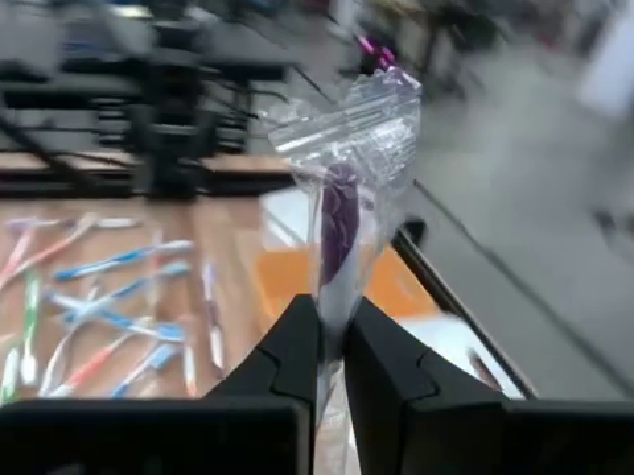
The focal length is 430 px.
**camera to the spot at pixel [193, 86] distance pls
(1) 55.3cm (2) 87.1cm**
1

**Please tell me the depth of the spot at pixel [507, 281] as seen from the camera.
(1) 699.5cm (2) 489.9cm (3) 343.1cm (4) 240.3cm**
4

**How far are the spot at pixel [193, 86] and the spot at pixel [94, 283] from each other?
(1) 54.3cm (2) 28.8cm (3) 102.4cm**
2

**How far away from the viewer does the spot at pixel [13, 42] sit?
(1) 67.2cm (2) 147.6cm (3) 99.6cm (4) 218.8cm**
3

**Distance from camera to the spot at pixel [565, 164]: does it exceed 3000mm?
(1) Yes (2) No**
1

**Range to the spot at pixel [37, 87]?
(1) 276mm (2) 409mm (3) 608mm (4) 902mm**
4

